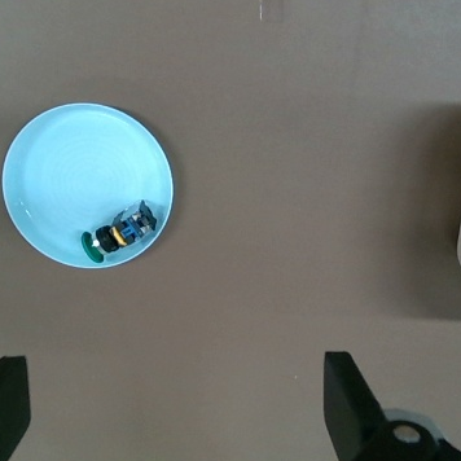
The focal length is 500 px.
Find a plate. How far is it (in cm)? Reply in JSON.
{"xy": [73, 174], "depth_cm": 56.3}
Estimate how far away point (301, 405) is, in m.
0.631
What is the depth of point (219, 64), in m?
0.534
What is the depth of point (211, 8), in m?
0.520
